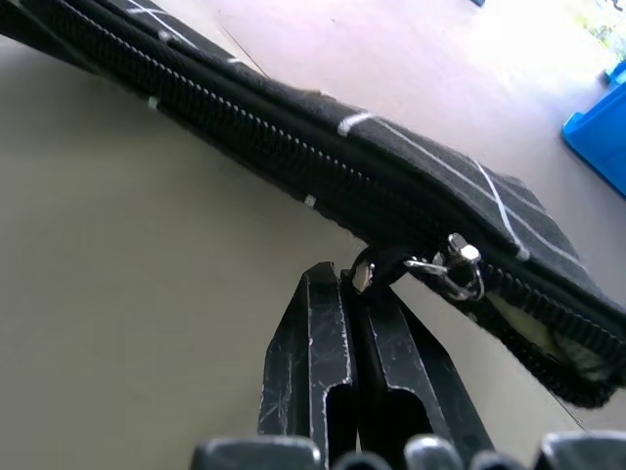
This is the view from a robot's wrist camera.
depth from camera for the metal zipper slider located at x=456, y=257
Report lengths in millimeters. 68 millimeters.
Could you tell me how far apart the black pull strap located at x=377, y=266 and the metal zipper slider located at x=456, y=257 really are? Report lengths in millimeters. 14 millimeters.
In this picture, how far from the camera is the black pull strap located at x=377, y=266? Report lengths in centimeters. 7.3 centimeters.
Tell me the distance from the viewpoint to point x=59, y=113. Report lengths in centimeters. 13.9 centimeters.
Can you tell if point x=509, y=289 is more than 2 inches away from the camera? Yes.
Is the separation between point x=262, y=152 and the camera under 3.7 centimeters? No.
